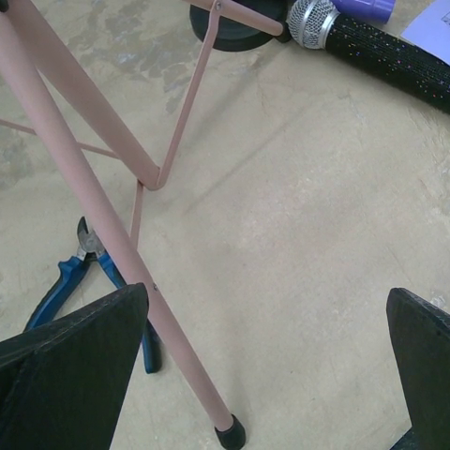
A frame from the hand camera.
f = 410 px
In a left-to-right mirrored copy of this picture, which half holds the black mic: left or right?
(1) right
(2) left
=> (2)
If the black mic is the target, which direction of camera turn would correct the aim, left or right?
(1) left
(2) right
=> (2)
